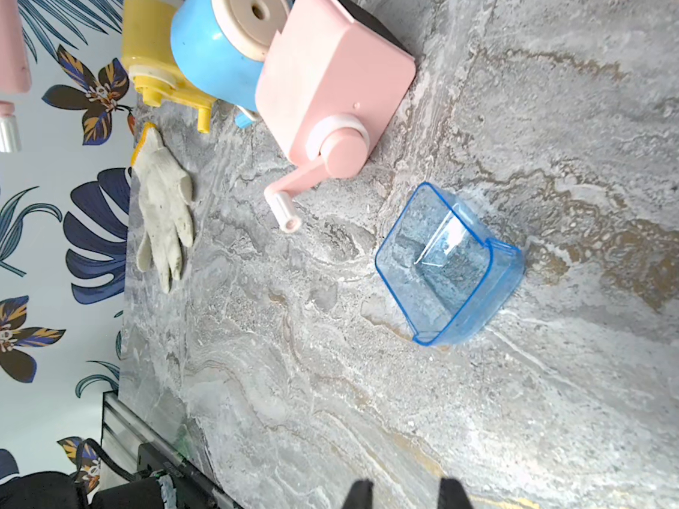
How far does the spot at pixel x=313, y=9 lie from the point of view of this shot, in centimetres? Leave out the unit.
21.4
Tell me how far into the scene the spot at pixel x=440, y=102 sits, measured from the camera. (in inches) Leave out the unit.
8.4
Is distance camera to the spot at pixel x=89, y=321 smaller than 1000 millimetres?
yes
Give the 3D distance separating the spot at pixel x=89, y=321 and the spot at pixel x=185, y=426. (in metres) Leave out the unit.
0.325
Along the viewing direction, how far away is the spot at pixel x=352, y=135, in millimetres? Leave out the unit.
223
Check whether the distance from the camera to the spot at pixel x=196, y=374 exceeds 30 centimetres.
yes
